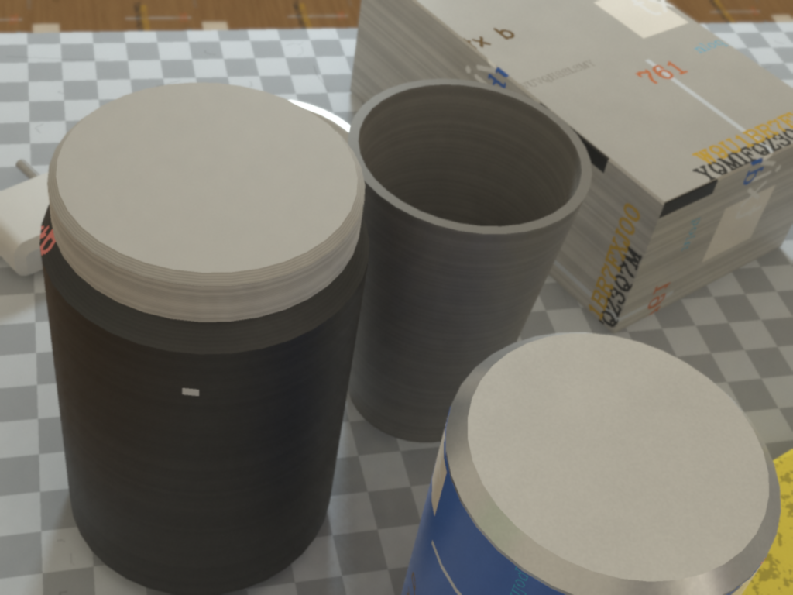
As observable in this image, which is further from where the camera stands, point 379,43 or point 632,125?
point 379,43

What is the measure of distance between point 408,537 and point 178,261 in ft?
0.482

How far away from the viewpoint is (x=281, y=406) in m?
0.272

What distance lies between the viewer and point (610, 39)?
0.450 meters

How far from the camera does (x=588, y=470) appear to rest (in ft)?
0.785

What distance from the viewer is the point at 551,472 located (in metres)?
0.238

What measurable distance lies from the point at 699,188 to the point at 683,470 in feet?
0.558

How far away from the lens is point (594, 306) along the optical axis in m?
0.428

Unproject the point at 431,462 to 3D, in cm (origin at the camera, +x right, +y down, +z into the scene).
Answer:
(1.2, 5.4, 37.3)

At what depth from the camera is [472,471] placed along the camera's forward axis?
0.236 m

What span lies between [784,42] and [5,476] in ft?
1.475

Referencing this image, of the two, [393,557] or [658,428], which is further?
[393,557]

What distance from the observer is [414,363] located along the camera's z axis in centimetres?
34.5

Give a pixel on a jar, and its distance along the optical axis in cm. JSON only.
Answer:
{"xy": [202, 328], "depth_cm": 24.9}

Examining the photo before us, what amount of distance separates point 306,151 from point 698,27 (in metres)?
0.253

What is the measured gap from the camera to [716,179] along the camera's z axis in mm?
394

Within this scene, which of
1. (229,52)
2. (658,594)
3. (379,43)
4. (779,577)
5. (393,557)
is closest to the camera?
(658,594)

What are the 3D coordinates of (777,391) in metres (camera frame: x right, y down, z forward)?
(0.140, 0.034, 0.417)
